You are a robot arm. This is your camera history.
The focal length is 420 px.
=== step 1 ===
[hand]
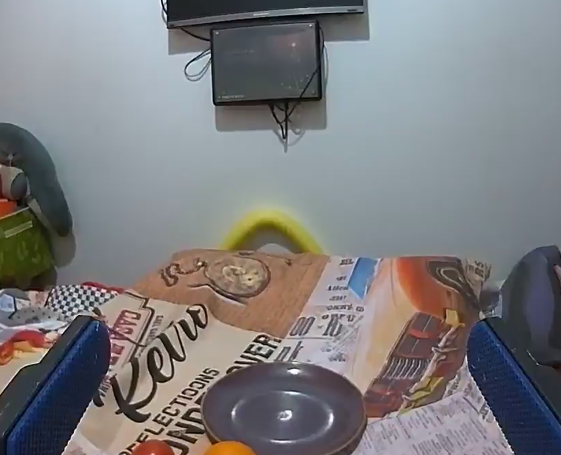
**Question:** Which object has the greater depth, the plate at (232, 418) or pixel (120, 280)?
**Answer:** Between the plate at (232, 418) and pixel (120, 280), the one lying at greater depth is pixel (120, 280).

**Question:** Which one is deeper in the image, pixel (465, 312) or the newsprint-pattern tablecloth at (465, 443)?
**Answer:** Seen from the camera, of the newsprint-pattern tablecloth at (465, 443) and pixel (465, 312) the further one is pixel (465, 312).

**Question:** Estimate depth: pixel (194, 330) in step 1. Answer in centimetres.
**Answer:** The camera depth at pixel (194, 330) in step 1 is 66.2 centimeters.

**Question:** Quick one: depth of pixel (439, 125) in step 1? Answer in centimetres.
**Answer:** From the lens, pixel (439, 125) in step 1 is about 145.0 centimeters away.

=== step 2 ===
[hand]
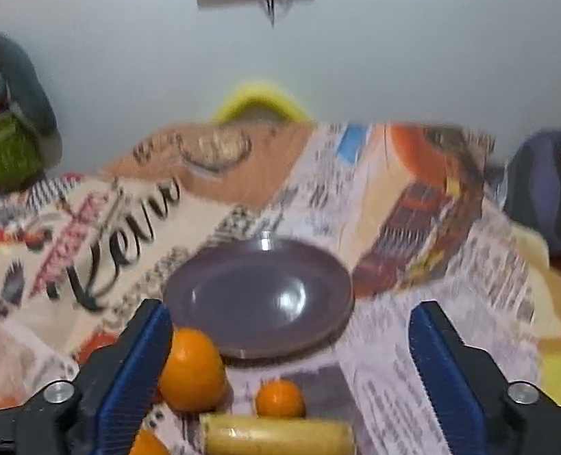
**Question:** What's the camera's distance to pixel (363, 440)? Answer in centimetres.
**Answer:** Pixel (363, 440) has a depth from the camera of 28.6 centimeters.

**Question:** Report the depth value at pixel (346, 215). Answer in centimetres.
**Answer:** The camera is separated from pixel (346, 215) by 56.0 centimeters.

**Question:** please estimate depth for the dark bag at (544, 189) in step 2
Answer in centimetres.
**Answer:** The distance from the camera to the dark bag at (544, 189) in step 2 comes out to 124.8 centimeters.

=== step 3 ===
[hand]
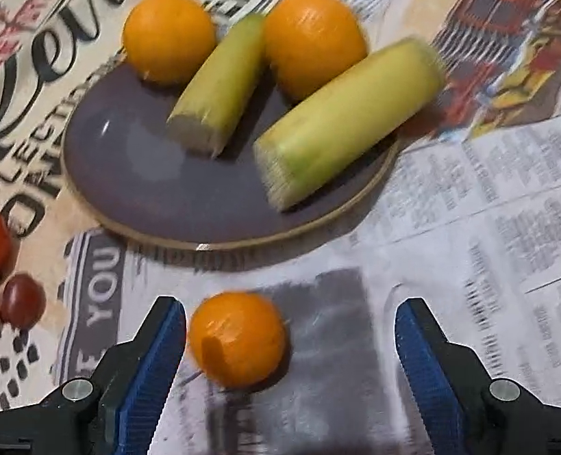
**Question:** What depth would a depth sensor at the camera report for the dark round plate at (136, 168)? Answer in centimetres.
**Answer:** The distance between the lens and the dark round plate at (136, 168) is 22.4 centimeters.

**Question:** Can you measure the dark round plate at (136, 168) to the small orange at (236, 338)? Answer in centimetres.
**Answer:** The straight-line distance between the dark round plate at (136, 168) and the small orange at (236, 338) is 12.3 centimeters.

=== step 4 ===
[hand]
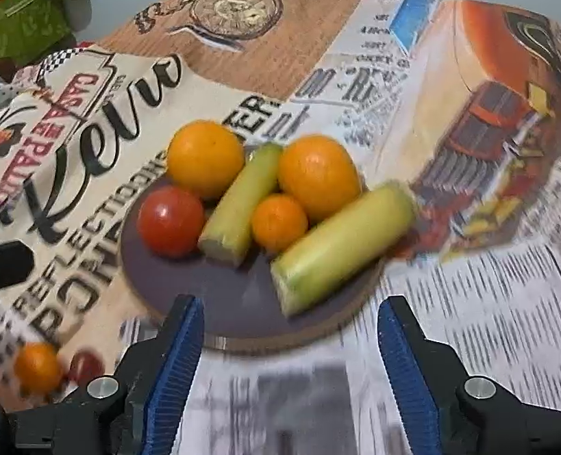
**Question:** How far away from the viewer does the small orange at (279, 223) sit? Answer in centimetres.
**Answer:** From where the picture was taken, the small orange at (279, 223) is about 27.3 centimeters away.

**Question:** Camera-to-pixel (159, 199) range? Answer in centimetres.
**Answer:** Pixel (159, 199) has a depth from the camera of 28.5 centimeters.

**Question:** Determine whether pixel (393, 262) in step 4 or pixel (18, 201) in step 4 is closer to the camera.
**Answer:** From the camera's viewpoint, the closer of pixel (393, 262) in step 4 and pixel (18, 201) in step 4 is pixel (393, 262) in step 4.

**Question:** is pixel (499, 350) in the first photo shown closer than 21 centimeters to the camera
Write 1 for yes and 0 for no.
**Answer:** 1

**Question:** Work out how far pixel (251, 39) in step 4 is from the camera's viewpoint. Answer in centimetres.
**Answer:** From the lens, pixel (251, 39) in step 4 is about 51.6 centimeters away.

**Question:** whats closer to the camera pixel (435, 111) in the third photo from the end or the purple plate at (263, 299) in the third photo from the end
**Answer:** Of pixel (435, 111) in the third photo from the end and the purple plate at (263, 299) in the third photo from the end, the lower depth value goes to the purple plate at (263, 299) in the third photo from the end.

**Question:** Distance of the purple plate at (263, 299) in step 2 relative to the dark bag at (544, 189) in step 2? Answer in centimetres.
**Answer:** The 3D distance between the dark bag at (544, 189) in step 2 and the purple plate at (263, 299) in step 2 comes to 124.2 centimeters.

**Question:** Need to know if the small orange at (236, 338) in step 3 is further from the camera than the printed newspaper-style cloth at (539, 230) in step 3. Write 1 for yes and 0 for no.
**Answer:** 0

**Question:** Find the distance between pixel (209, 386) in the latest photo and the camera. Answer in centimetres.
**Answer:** The camera sees pixel (209, 386) in the latest photo at a depth of 24.2 centimeters.

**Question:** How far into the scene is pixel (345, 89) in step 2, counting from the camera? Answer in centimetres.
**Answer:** In camera coordinates, pixel (345, 89) in step 2 has a depth of 142.7 centimeters.

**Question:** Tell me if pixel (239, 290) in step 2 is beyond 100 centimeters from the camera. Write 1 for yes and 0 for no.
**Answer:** 0

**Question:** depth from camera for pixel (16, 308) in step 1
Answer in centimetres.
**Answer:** From the lens, pixel (16, 308) in step 1 is about 79.4 centimeters away.

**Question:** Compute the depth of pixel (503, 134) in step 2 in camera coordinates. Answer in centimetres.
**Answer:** Measured from the camera, pixel (503, 134) in step 2 is 143.1 centimeters away.

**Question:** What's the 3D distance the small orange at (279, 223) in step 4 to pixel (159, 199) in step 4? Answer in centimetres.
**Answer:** As the crow flies, the small orange at (279, 223) in step 4 to pixel (159, 199) in step 4 is 8.5 centimeters.

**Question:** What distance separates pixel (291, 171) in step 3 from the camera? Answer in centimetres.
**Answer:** Seen from the camera, pixel (291, 171) in step 3 lies at a depth of 18.3 centimeters.

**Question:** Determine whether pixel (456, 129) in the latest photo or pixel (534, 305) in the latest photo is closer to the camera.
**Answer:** Between pixel (456, 129) in the latest photo and pixel (534, 305) in the latest photo, the one more in the foreground is pixel (534, 305) in the latest photo.

